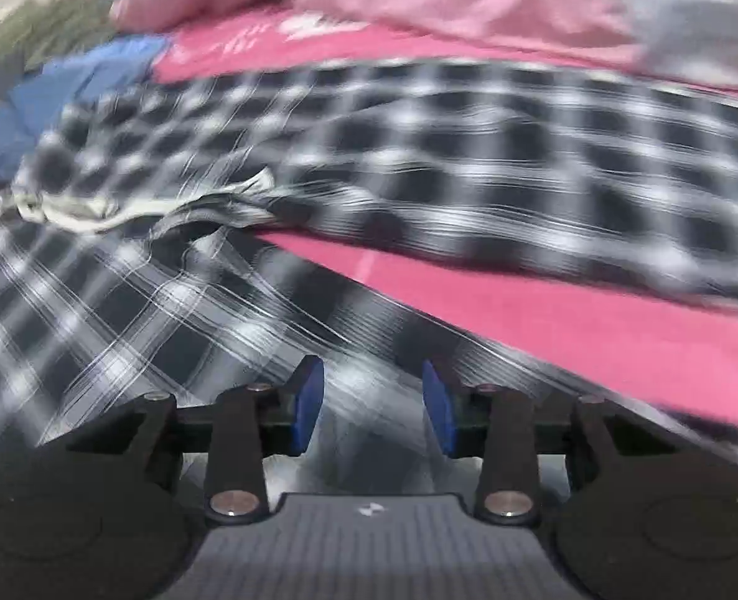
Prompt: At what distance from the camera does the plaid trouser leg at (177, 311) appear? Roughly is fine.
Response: 8 inches

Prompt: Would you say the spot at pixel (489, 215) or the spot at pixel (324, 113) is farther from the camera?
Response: the spot at pixel (324, 113)

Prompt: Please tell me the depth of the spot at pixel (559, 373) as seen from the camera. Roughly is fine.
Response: 6 inches

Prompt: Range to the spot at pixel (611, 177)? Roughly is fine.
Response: 9 inches

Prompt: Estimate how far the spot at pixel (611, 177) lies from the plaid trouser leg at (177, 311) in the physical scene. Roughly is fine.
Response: 10 inches

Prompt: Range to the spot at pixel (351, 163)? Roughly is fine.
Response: 11 inches

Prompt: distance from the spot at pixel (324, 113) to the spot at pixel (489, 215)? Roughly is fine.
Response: 7 inches

